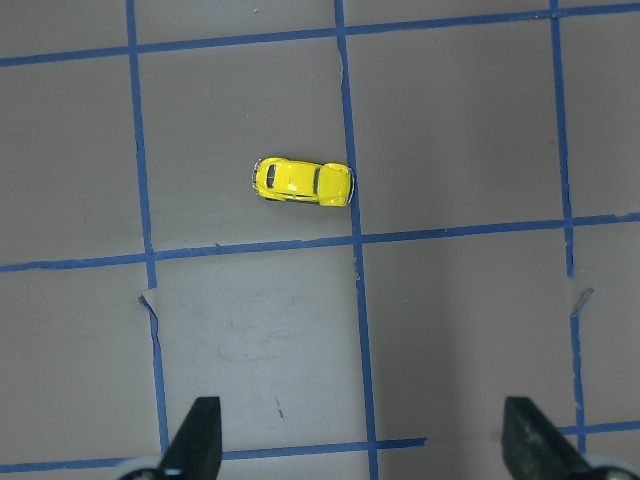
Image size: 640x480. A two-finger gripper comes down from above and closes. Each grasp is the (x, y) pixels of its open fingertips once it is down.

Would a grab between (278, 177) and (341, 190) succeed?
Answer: No

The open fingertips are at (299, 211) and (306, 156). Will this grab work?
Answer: Yes

